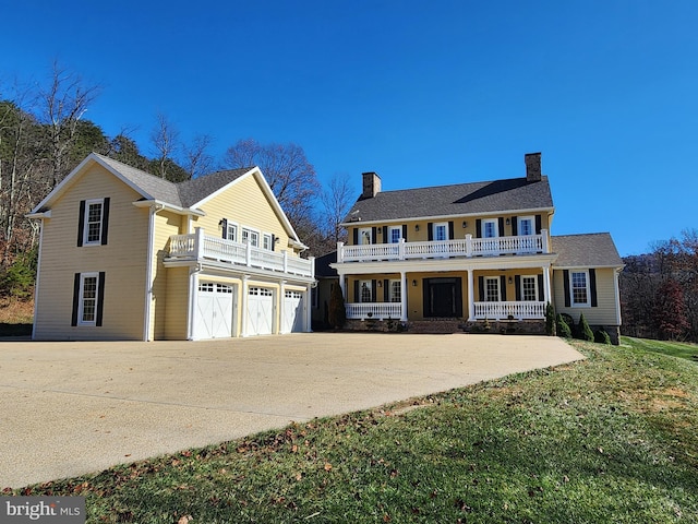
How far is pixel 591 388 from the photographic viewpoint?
6.80 m

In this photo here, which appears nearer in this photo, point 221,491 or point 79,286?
point 221,491

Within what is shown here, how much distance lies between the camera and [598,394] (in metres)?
6.32

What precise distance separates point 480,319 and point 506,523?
63.6ft

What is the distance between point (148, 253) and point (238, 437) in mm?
13674

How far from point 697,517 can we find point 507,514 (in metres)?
1.30

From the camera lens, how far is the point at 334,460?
3.76 m

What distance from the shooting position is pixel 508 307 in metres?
21.1

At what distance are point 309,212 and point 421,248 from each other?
18.9 m

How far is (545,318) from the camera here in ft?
64.5

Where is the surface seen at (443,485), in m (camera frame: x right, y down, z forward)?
(0.69, 1.64, 3.27)

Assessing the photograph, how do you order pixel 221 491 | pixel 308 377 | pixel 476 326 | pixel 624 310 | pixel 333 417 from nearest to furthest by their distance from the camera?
pixel 221 491, pixel 333 417, pixel 308 377, pixel 476 326, pixel 624 310

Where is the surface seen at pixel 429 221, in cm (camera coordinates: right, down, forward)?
(454, -231, 2525)

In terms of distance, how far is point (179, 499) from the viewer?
305 centimetres

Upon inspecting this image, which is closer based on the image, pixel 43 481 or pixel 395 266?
pixel 43 481

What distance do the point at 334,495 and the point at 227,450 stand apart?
1315 mm

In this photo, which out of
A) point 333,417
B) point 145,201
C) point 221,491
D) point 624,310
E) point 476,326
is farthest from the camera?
point 624,310

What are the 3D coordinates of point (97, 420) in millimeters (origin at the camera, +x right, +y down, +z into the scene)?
(-2803, 1770, 4977)

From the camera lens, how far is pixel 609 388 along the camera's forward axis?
6.80 meters

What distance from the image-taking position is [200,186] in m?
20.2

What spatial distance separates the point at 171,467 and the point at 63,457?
1061mm

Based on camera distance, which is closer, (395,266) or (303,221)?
(395,266)

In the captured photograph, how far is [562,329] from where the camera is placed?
19766mm
